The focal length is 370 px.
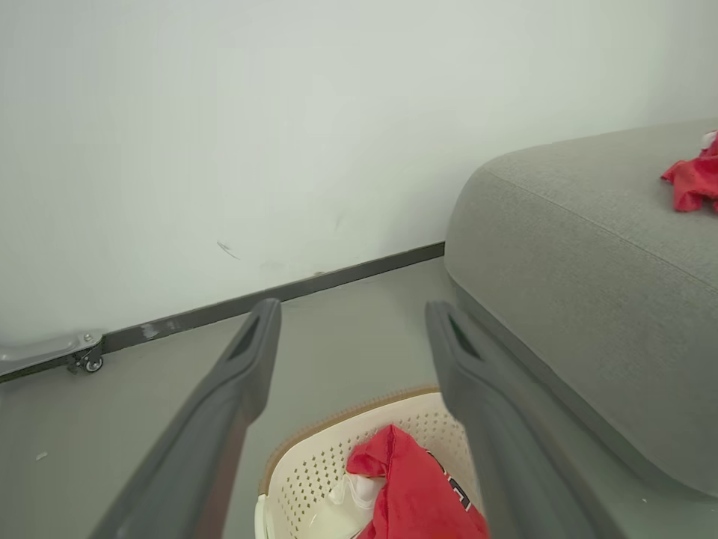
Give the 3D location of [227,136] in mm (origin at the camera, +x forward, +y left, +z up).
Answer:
(669, 239, 242)

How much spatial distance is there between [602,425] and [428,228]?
23.30 inches

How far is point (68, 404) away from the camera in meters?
0.653

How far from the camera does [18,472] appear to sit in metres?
0.542

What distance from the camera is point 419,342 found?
761 mm

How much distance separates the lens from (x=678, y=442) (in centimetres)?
38.0

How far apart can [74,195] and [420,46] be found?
27.16 inches

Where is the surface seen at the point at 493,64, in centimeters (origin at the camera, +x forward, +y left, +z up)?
(79.0, -29.2, 44.4)

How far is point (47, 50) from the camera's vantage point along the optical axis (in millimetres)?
517

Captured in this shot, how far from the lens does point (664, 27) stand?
89.8cm

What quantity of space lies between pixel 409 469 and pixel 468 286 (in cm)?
36.8

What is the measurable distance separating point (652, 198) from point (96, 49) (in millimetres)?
809

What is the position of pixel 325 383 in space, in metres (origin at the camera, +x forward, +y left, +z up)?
(0.683, 0.064, -0.219)

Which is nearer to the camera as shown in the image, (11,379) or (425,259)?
(11,379)

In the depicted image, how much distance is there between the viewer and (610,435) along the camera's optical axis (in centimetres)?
48.0

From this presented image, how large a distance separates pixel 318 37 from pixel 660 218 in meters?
0.597

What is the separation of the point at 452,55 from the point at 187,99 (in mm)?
519

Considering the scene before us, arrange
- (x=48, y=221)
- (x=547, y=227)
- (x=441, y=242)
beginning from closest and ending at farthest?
1. (x=547, y=227)
2. (x=48, y=221)
3. (x=441, y=242)

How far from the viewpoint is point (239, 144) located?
0.684 m

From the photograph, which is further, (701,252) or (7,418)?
(7,418)

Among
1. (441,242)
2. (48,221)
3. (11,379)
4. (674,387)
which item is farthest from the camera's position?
(441,242)

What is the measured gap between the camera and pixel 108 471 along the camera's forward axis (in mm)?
547
